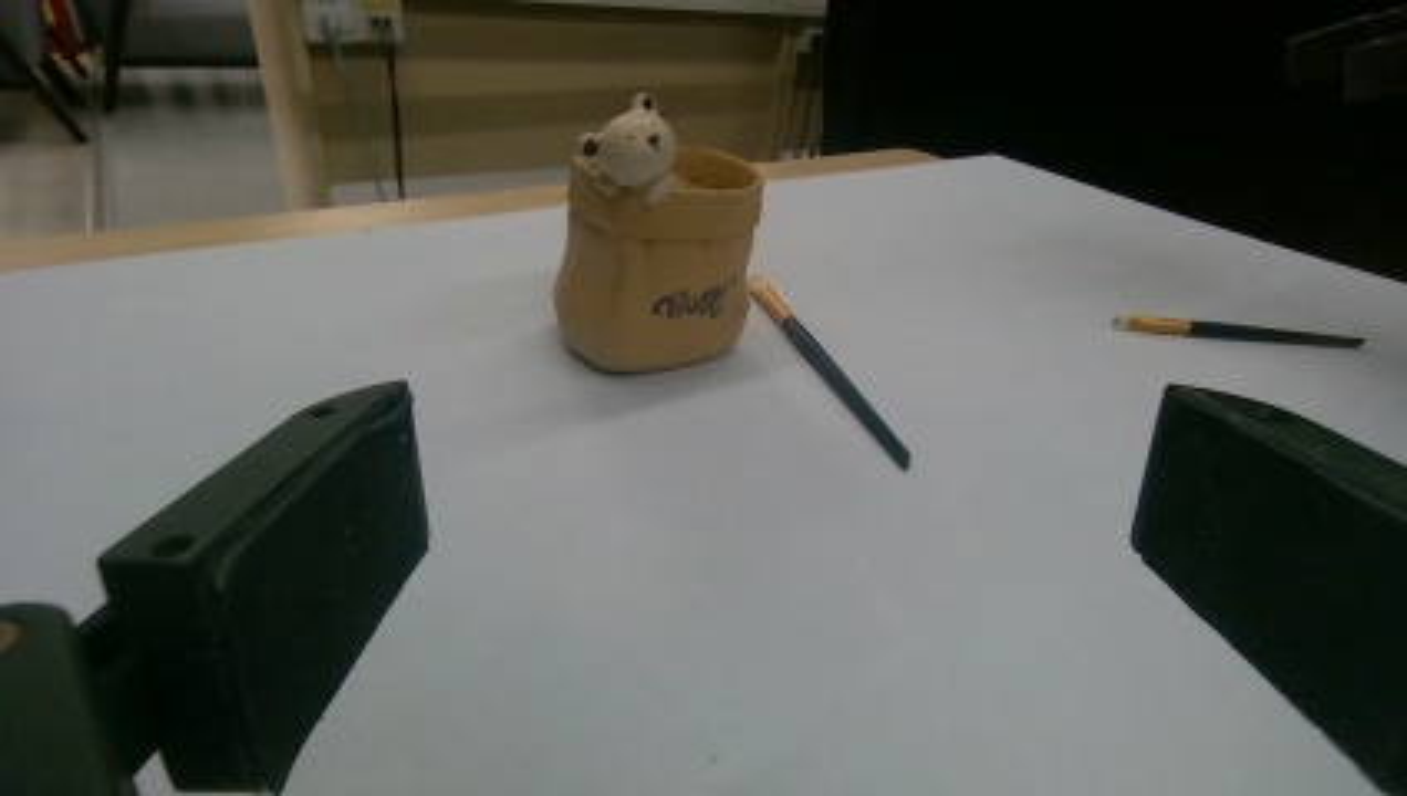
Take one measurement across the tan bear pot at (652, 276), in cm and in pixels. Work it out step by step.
True size ~ 7.2 cm
Edge pixels: (567, 248), (744, 271)
Size in pixels = sqrt((744 - 567)**2 + (271 - 248)**2) = 178 px
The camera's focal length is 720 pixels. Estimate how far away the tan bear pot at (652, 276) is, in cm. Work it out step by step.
Depth = focal length * true size / size in pixels = 720 * 7.2 / 178 = 29.1 cm
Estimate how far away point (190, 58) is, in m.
2.94
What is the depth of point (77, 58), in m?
3.23
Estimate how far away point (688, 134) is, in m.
1.83
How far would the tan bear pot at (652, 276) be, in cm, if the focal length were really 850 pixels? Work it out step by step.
Depth = focal length * true size / size in pixels = 850 * 7.2 / 178 = 34.4 cm
